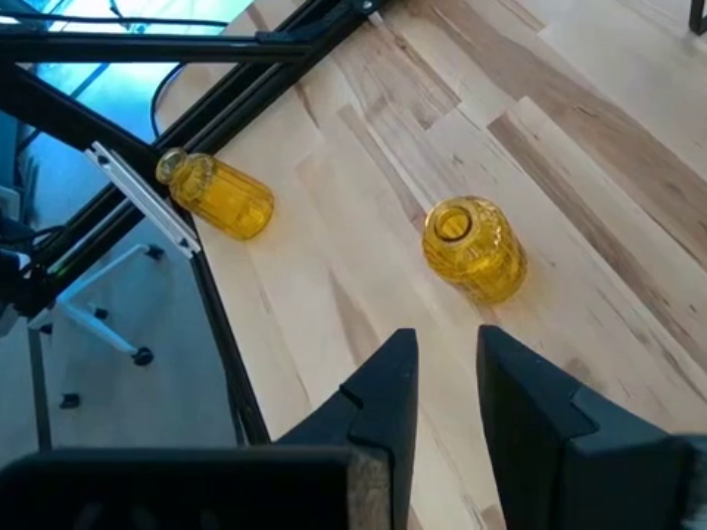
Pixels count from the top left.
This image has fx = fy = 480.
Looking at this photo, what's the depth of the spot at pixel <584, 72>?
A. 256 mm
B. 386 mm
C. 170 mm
B
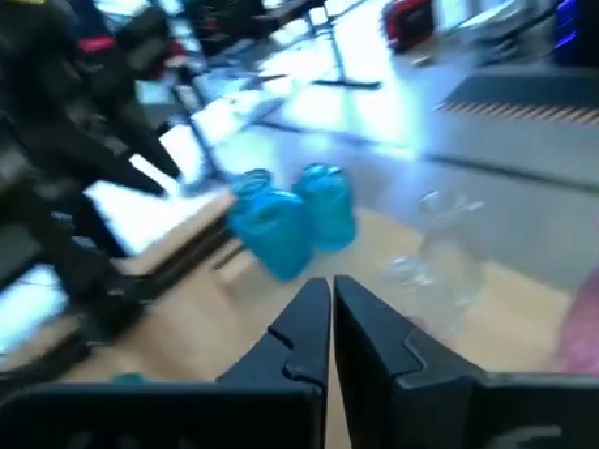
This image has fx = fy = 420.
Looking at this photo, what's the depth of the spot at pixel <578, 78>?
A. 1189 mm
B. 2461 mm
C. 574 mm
B
